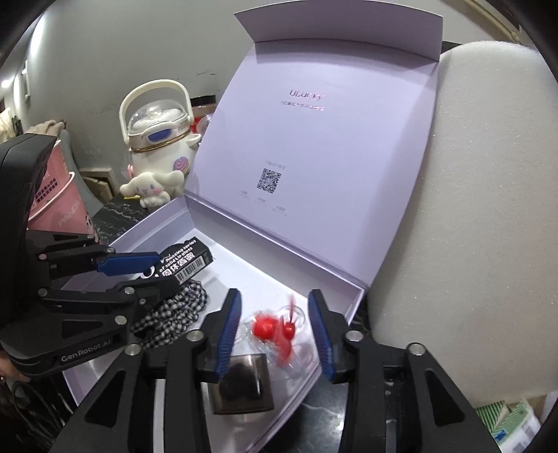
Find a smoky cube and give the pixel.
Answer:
(241,383)

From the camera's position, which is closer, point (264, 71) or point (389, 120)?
point (389, 120)

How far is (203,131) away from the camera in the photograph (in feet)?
1.026

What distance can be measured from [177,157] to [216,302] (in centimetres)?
16.6

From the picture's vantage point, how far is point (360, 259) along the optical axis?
149 mm

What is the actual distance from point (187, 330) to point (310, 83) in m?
0.258

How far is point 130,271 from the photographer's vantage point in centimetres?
14.7

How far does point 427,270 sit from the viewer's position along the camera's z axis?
0.389 feet

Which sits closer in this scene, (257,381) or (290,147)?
(257,381)

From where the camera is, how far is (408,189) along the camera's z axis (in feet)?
0.427

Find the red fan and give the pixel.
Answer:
(274,330)

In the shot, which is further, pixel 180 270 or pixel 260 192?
pixel 260 192

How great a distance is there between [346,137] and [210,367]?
0.172m

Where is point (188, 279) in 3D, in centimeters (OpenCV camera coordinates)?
(-7.6, 3.6, 17.6)

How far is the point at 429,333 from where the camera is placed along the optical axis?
11.2cm

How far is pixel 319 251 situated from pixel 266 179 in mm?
78

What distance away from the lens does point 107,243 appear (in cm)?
26.1

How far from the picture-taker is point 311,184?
0.165m

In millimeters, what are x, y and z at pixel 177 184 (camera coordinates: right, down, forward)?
(-107, -59, 212)
